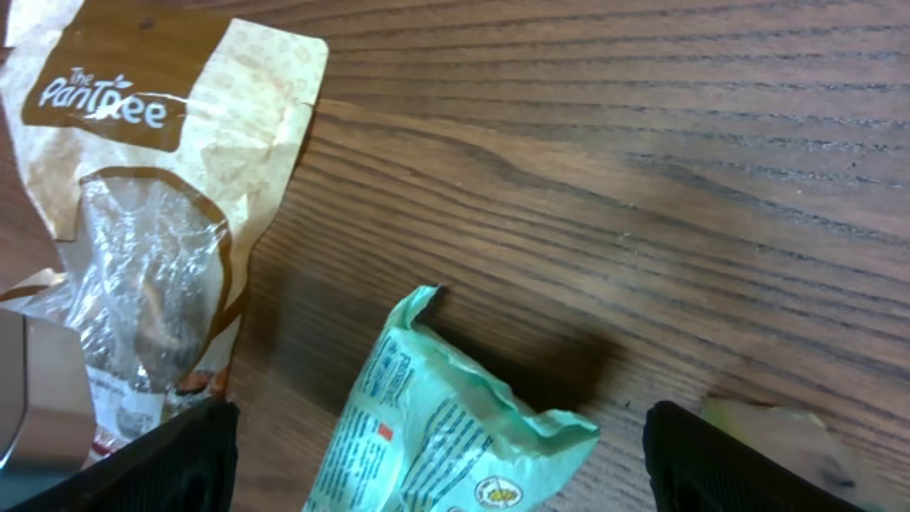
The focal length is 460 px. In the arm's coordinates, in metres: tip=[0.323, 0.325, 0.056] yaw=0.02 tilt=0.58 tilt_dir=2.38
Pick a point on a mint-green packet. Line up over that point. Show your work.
Mint-green packet: at (441, 447)
Spot straight below the gripper: (533, 354)
Error right in the image ~ -0.015 m
Error up in the image ~ -0.019 m
Image right, in the arm's axes = (cos(yaw), sin(yaw)) = (cos(0.02), sin(0.02)) = (1.000, 0.020)
Image up, in the arm's axes = (-sin(yaw), cos(yaw)) = (-0.020, 1.000)
Move = error right * image right + error up * image up = -0.015 * (1.000, 0.020) + (-0.019) * (-0.020, 1.000) = (-0.015, -0.019) m
New position = tip + move = (0.323, 0.325) + (-0.015, -0.019) = (0.308, 0.306) m
Length of the move = sqrt((-0.015)**2 + (-0.019)**2) = 0.024 m
Lined up to begin with (within 0.02 m)? 0.024 >= 0.02, so no
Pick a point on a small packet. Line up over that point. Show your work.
Small packet: at (159, 93)
Spot straight below the gripper: (533, 354)
Error right in the image ~ -0.137 m
Error up in the image ~ 0.095 m
Image right, in the arm's axes = (cos(yaw), sin(yaw)) = (cos(0.02), sin(0.02)) = (1.000, 0.020)
Image up, in the arm's axes = (-sin(yaw), cos(yaw)) = (-0.020, 1.000)
Move = error right * image right + error up * image up = -0.137 * (1.000, 0.020) + 0.095 * (-0.020, 1.000) = (-0.139, 0.092) m
New position = tip + move = (0.323, 0.325) + (-0.139, 0.092) = (0.184, 0.417) m
Length of the move = sqrt((-0.139)**2 + 0.092**2) = 0.167 m
Lined up to begin with (within 0.02 m)? 0.167 >= 0.02, so no
